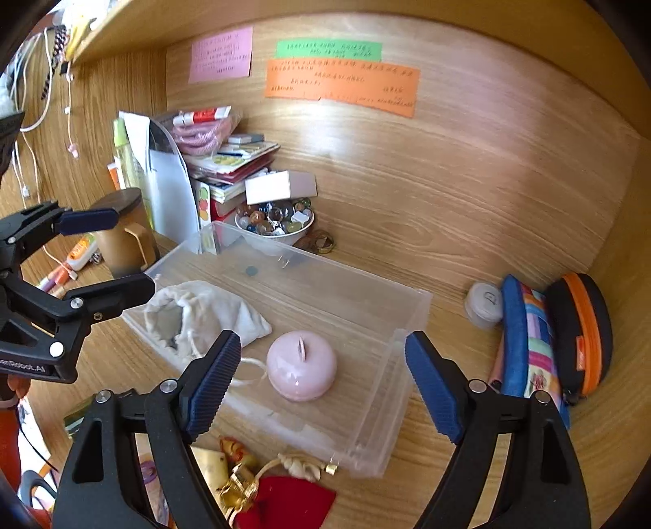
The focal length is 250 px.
object width the pink dome-shaped bank at pixel x=301, y=366: 5.9 cm
the white drawstring pouch at pixel x=212, y=309 range from camera: 19.8 cm
the blue pouch at pixel x=529, y=338 z distance from camera: 19.2 cm
